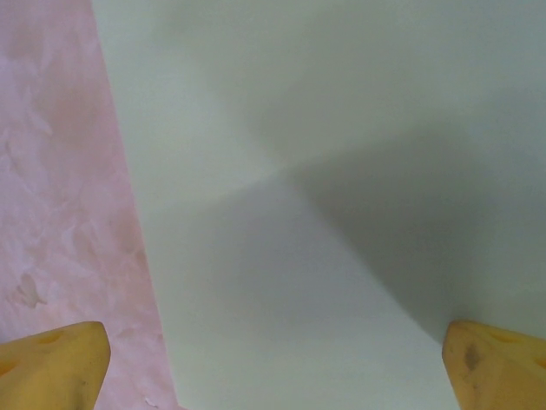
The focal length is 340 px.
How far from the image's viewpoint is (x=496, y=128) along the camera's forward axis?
7.4 centimetres

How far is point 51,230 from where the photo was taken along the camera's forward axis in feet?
0.66

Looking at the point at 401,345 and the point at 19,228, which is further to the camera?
the point at 19,228

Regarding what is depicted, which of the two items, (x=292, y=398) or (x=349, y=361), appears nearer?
(x=349, y=361)

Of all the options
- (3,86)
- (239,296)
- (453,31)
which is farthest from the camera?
(3,86)

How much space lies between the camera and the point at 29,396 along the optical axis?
6.5cm

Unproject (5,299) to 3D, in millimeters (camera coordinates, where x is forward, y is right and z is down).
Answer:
(284, -225, 79)

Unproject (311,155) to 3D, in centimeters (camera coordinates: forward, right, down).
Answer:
(9.9, 1.1, -1.4)

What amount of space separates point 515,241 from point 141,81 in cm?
12.8

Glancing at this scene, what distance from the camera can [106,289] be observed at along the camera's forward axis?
187 millimetres

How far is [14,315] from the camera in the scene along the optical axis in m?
0.28

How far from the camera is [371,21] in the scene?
0.266ft

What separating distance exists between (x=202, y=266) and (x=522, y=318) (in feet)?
0.35

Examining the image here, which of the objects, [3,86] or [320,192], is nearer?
[320,192]

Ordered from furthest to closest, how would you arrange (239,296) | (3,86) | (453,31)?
(3,86) > (239,296) > (453,31)

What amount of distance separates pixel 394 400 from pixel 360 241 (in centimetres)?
5.6

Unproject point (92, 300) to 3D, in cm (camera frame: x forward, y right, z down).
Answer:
(20.0, -10.7, 5.6)

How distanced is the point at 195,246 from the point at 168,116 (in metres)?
0.05

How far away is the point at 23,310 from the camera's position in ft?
0.88

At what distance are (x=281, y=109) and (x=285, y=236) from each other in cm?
4.0

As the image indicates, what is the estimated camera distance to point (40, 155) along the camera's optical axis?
18.2 cm

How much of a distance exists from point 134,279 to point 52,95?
0.10 metres

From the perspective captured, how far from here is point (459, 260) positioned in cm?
8.6
